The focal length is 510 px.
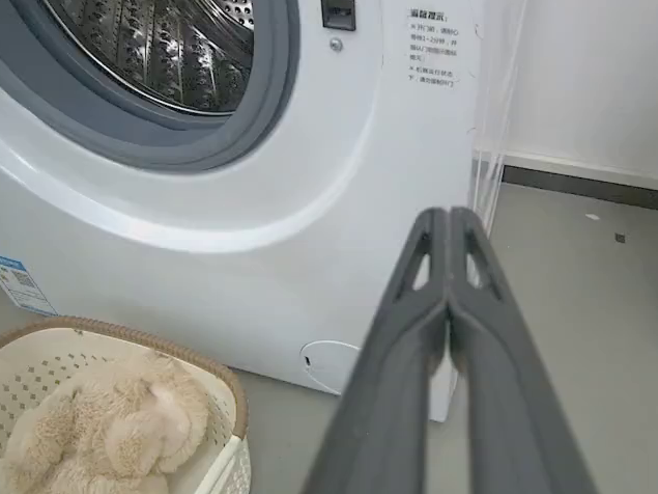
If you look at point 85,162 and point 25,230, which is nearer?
point 85,162

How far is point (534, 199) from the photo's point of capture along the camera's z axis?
90.1 centimetres

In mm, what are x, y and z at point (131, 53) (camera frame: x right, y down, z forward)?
(-255, -254, 706)

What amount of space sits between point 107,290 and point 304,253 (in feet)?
0.979

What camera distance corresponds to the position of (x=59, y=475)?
0.519 m

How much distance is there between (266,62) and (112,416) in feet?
1.218

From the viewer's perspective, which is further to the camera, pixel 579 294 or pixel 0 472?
pixel 579 294

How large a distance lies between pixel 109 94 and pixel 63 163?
8.2 cm

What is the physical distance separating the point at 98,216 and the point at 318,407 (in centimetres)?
32.7

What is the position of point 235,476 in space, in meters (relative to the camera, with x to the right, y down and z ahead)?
(-0.078, 0.200, 0.491)

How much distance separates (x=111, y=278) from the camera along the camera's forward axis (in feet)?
2.083

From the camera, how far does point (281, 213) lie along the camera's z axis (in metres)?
0.475

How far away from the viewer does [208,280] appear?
1.841ft

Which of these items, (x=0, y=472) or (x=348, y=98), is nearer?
(x=348, y=98)

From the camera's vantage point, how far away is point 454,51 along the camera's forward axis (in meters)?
0.289

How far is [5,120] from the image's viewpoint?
1.807ft

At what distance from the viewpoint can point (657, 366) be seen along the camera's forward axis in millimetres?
621
